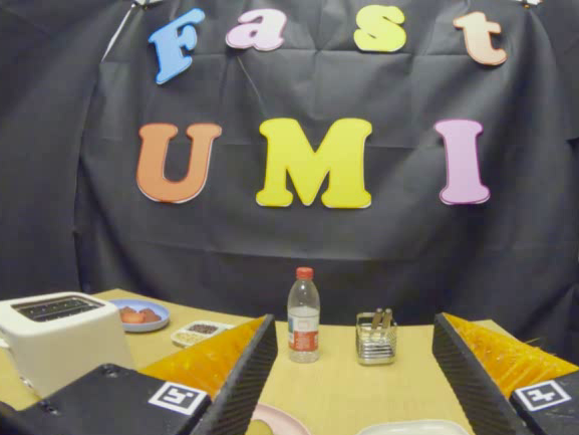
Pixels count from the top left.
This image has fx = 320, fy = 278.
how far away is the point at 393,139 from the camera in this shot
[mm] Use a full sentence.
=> The depth at the point at 393,139 is 942 millimeters.
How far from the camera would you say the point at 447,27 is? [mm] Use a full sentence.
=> In this image, the depth of the point at 447,27 is roughly 869 millimeters.
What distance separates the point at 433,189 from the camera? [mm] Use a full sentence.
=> Seen from the camera, the point at 433,189 lies at a depth of 903 millimeters.
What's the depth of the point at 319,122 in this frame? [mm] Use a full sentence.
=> The z-distance from the camera to the point at 319,122 is 986 millimeters.
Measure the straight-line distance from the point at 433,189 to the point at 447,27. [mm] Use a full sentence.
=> The estimated distance from the point at 447,27 to the point at 433,189 is 701 millimeters.
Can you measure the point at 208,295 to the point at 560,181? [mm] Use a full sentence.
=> The estimated distance from the point at 560,181 to the point at 208,295 is 1213 millimeters.
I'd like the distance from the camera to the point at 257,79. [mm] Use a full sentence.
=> From where the picture was taken, the point at 257,79 is about 1025 millimeters away.
